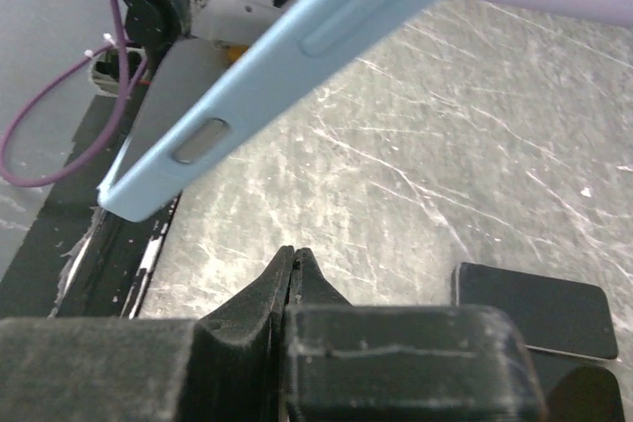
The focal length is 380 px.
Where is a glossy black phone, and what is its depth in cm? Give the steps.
Location: (556, 308)
Edge pixels: (453, 297), (613, 326)
Apparent span = √((613 - 453)² + (326 - 297)²) = 163 px
Real span ≈ 14.9 cm
Distance from the camera = focal length · real span / apparent span = 380 · 14.9 / 163 = 34.7 cm
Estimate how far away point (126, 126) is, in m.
0.397
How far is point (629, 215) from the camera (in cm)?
41.8
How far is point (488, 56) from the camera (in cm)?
51.8
